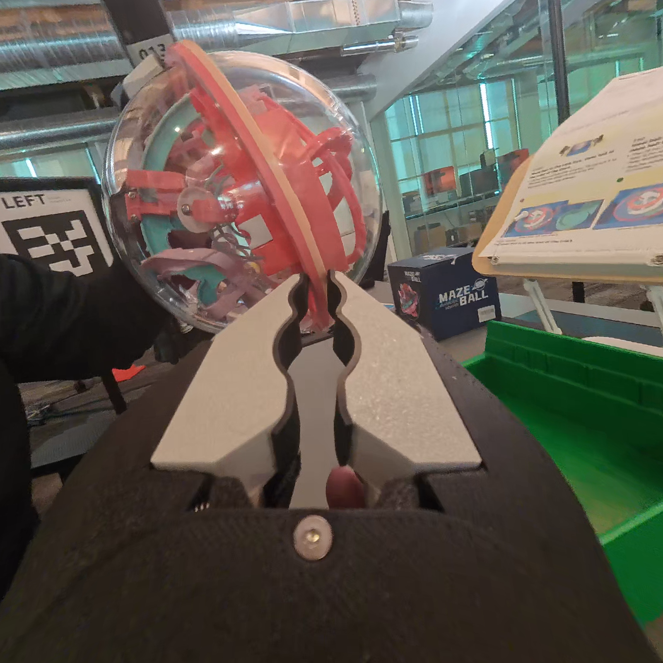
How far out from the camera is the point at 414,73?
389.4cm

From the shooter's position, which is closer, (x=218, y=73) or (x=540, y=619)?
(x=540, y=619)

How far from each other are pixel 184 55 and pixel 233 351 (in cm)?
12.7

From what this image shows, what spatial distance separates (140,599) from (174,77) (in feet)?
0.58

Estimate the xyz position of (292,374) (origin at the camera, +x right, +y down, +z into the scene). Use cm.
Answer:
(-9.1, 8.8, 73.7)

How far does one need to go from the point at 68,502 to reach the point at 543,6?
5.54 m

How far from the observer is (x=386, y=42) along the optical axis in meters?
3.56

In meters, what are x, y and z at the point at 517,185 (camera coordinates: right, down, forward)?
(0.304, -0.246, 0.551)

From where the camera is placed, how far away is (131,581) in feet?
0.15

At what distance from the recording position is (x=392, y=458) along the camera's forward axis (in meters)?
0.07

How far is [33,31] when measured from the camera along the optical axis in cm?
225.7

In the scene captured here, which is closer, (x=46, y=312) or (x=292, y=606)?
(x=292, y=606)

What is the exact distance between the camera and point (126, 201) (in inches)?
5.64

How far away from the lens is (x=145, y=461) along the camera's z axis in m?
0.06

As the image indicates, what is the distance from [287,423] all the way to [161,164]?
0.434ft

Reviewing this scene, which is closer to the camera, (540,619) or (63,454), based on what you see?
(540,619)

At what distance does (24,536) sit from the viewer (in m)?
0.31

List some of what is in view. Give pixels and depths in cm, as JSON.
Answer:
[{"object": "green bin", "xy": [608, 404], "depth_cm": 36.3}, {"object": "dark blue box", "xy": [444, 292], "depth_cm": 69.4}, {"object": "maze ball", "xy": [220, 189], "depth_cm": 13.4}]
